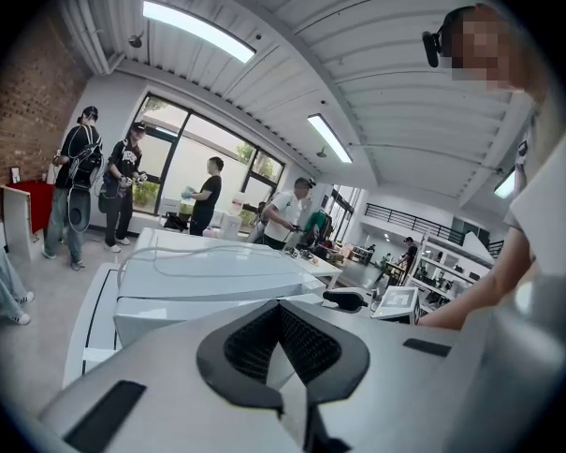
What's the distance from my viewpoint to the microwave at pixel x=211, y=280 (centimetres)? 23 cm
What's the distance from my viewpoint to point x=226, y=201 (centimetres)? 317 cm
What's the distance from my viewpoint to point x=399, y=169 (centimetres)? 234 cm
What's the distance from my viewpoint to point x=358, y=212 (centimetres)? 477 cm
What's the distance from my viewpoint to point x=237, y=152 (centimetres)? 296 cm
